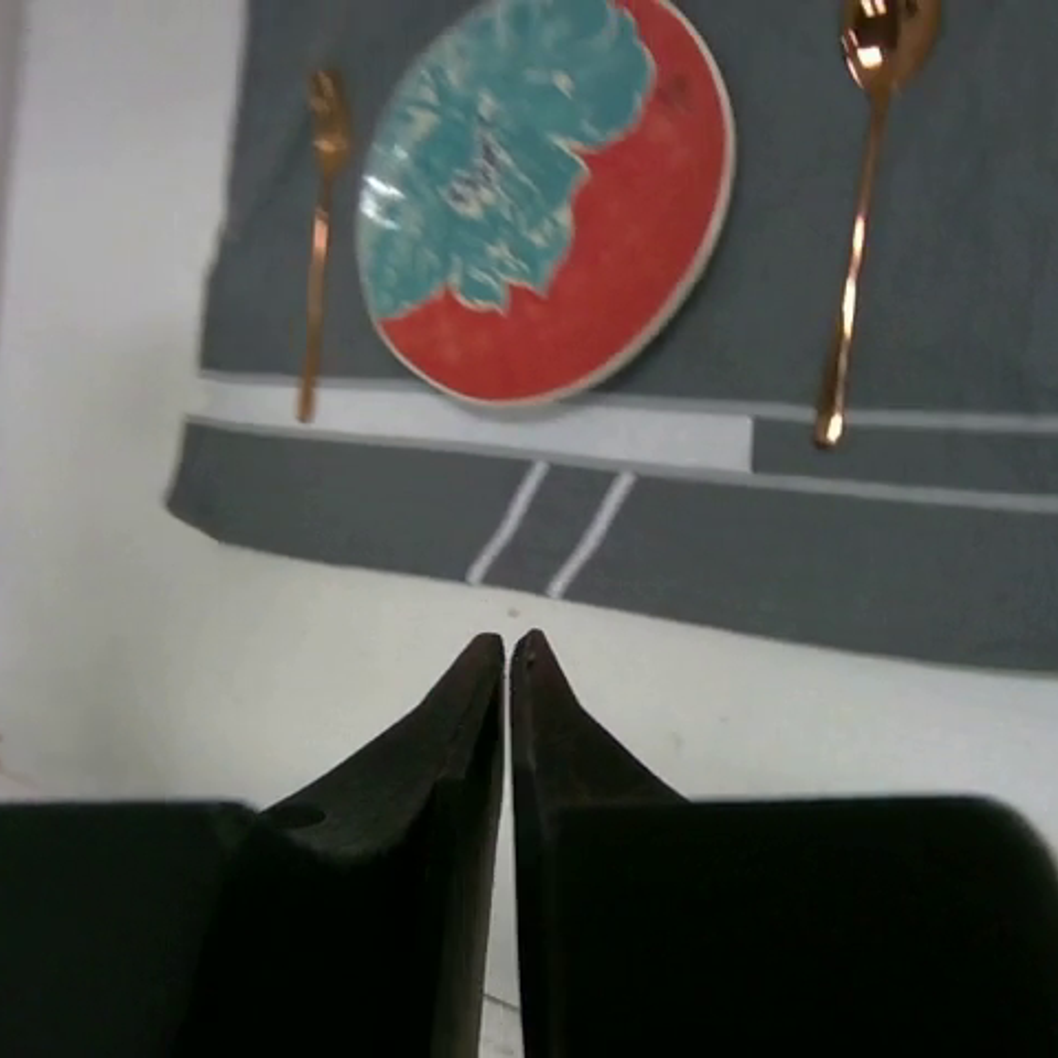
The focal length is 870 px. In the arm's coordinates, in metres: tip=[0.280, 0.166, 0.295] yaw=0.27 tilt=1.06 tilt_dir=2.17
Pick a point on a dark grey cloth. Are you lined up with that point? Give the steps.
Dark grey cloth: at (984, 527)
Spot straight below the gripper: (839, 630)
Offset right in the picture ~ 0.060 m
Offset up in the picture ~ 0.040 m
Picture right, in the arm's axes = (cos(yaw), sin(yaw)) = (cos(0.27), sin(0.27)) = (0.964, 0.267)
Picture up, in the arm's axes = (-sin(yaw), cos(yaw)) = (-0.267, 0.964)
Move = offset right * picture right + offset up * picture up = 0.060 * (0.964, 0.267) + 0.040 * (-0.267, 0.964) = (0.047, 0.055) m
Goal = tip + move = (0.280, 0.166) + (0.047, 0.055) = (0.327, 0.221) m
Length of the move = sqrt(0.047**2 + 0.055**2) = 0.072 m
Lined up (within 0.02 m)? 0.072 >= 0.02, so no
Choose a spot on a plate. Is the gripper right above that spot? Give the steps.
Plate: at (547, 177)
Spot straight below the gripper: (839, 630)
Offset right in the picture ~ -0.130 m
Offset up in the picture ~ 0.234 m
Picture right, in the arm's axes = (cos(yaw), sin(yaw)) = (cos(0.27), sin(0.27)) = (0.964, 0.267)
Picture up, in the arm's axes = (-sin(yaw), cos(yaw)) = (-0.267, 0.964)
Move = offset right * picture right + offset up * picture up = -0.130 * (0.964, 0.267) + 0.234 * (-0.267, 0.964) = (-0.188, 0.191) m
Goal = tip + move = (0.280, 0.166) + (-0.188, 0.191) = (0.092, 0.357) m
Length of the move = sqrt((-0.188)**2 + 0.191**2) = 0.268 m
Lined up (within 0.02 m)? 0.268 >= 0.02, so no
